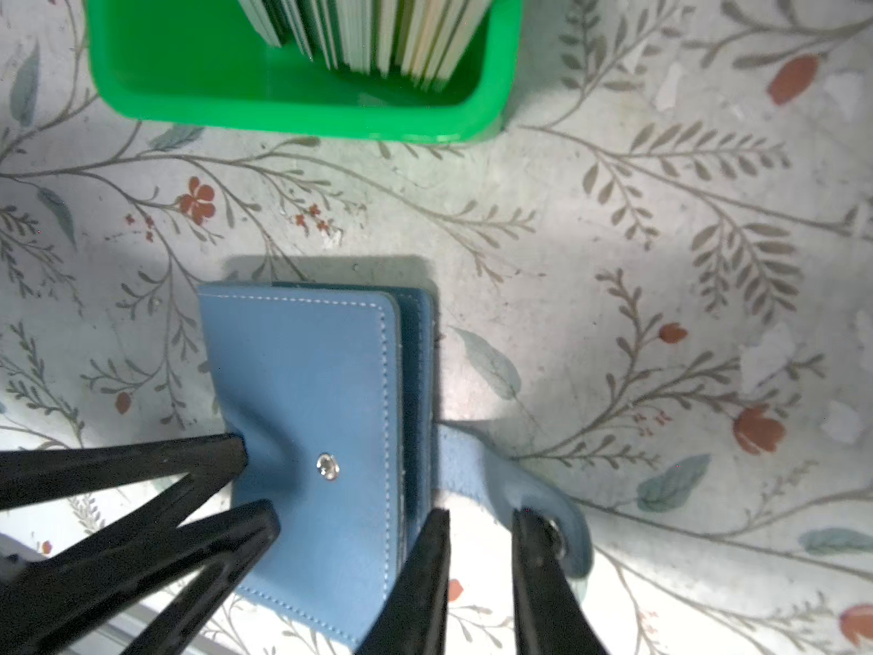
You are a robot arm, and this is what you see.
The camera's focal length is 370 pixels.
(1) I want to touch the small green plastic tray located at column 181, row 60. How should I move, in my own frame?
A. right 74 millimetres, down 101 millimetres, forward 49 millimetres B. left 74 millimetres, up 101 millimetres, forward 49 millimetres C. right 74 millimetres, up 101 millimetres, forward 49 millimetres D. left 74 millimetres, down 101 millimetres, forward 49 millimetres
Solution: B
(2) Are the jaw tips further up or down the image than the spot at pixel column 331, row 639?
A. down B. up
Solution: B
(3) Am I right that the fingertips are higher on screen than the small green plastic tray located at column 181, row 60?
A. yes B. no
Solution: B
